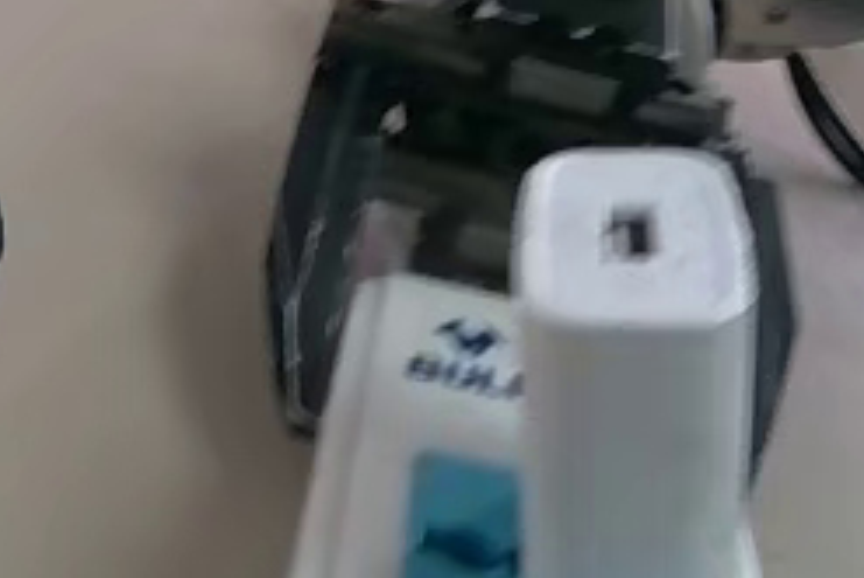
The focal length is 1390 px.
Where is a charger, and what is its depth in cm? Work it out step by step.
Position in the image: (627, 415)
Edge pixels: (522, 420), (750, 420)
Apparent size = 750 − 522 = 228 px
Actual size ≈ 2.4 cm
Distance = focal length × actual size / apparent size = 1390 × 2.4 / 228 = 14.6 cm
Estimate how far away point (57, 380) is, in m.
0.235
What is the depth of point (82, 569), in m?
0.200
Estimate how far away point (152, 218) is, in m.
0.288
